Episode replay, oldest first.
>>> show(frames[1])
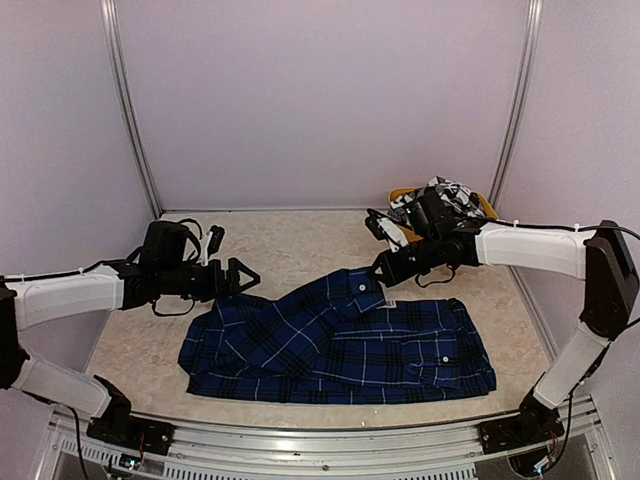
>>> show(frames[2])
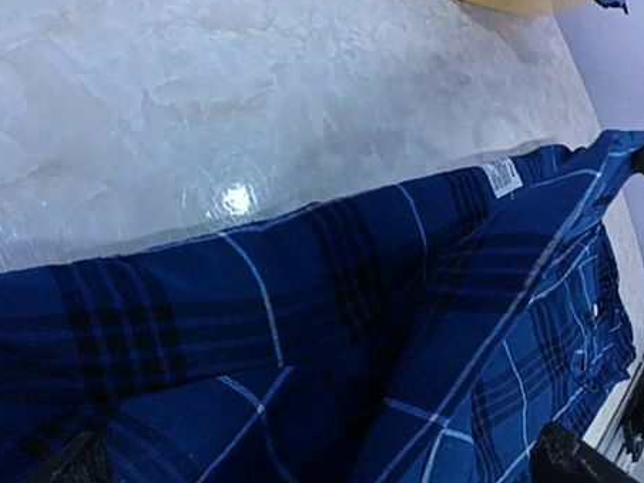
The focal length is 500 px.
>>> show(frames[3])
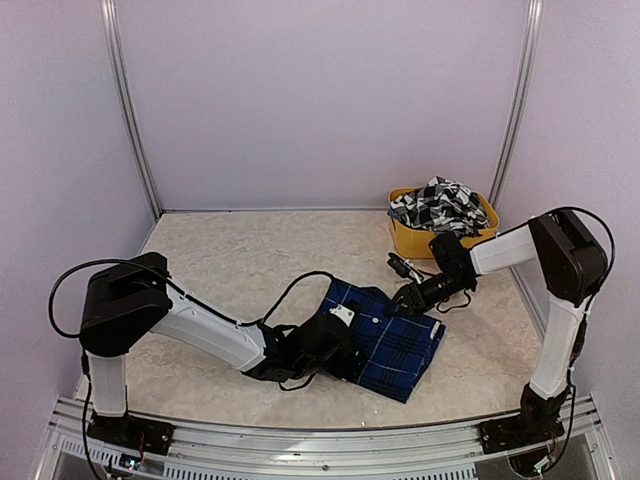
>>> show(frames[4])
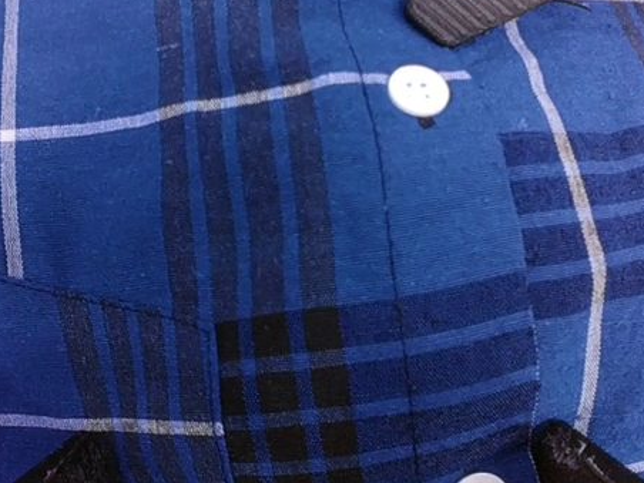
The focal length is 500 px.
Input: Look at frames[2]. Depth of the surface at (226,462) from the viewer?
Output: 6.5 in or so.
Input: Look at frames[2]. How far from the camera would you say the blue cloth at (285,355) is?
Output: It's 8.1 in away.
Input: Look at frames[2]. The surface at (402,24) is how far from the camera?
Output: 14.4 in or so.
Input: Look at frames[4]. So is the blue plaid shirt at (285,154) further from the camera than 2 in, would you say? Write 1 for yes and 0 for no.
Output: 1
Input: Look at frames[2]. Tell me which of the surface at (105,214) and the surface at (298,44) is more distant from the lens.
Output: the surface at (298,44)
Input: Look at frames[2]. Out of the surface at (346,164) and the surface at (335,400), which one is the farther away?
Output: The more distant is the surface at (346,164).
